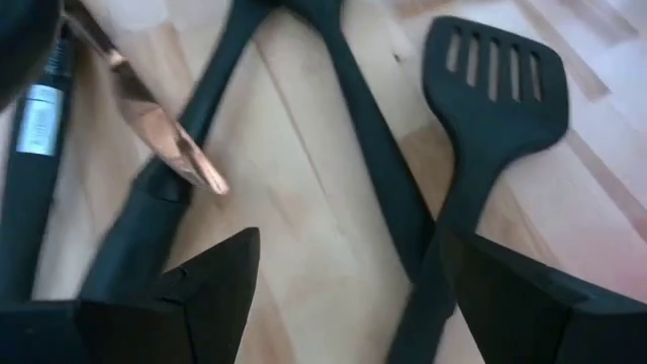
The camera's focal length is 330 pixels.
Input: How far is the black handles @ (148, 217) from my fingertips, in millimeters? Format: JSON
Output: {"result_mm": 101}
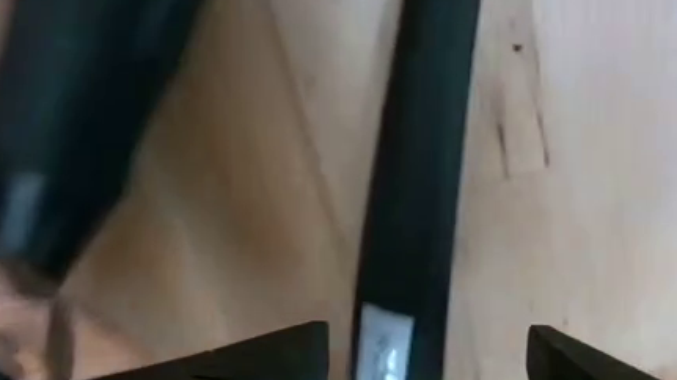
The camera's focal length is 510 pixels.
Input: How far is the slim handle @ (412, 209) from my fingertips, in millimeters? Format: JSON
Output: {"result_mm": 29}
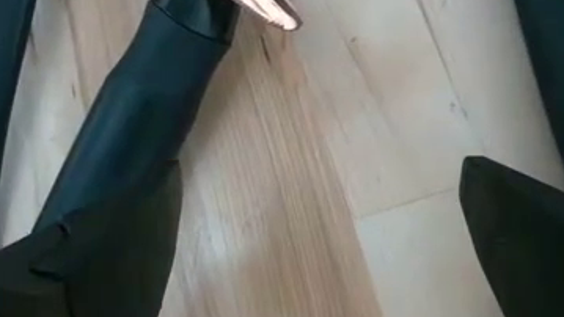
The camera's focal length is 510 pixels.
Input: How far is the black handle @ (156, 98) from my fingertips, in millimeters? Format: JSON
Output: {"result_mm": 67}
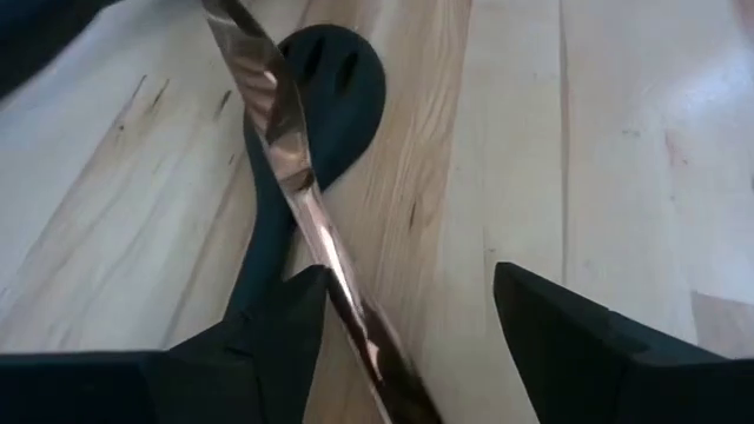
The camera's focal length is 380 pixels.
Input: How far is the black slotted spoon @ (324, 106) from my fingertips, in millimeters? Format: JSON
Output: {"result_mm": 76}
